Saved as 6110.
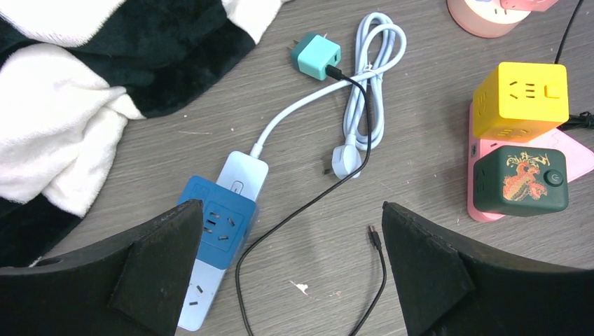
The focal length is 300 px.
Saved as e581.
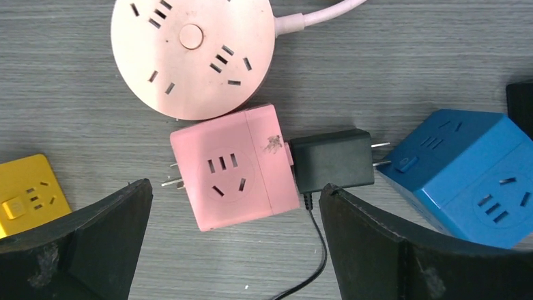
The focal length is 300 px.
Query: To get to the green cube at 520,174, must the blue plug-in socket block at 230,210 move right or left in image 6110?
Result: right
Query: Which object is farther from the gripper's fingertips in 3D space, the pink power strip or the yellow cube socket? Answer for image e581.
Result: yellow cube socket
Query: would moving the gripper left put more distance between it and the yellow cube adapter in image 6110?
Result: yep
